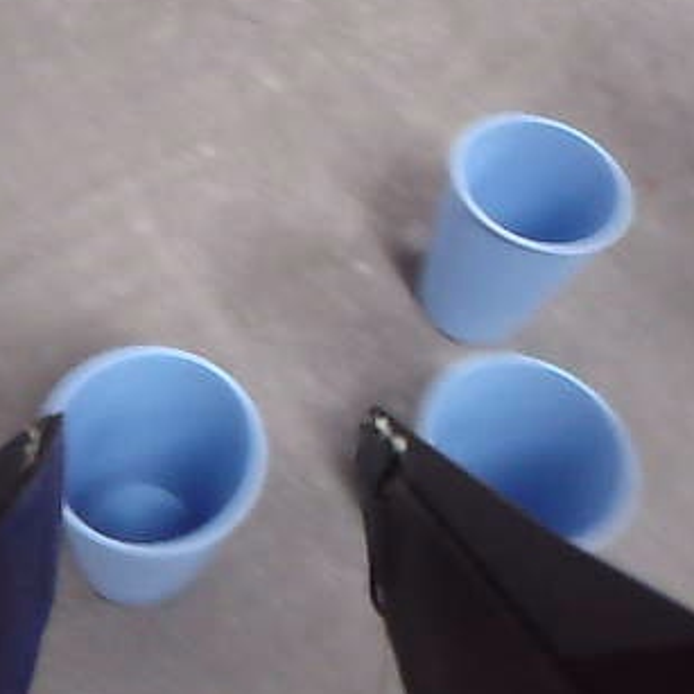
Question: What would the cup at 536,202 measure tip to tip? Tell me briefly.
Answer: 4.8 in, roughly.

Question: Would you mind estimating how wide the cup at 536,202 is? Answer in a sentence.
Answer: I'd put it at 3.0 in.

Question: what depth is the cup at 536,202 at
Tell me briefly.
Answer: Looks like 20.7 in.

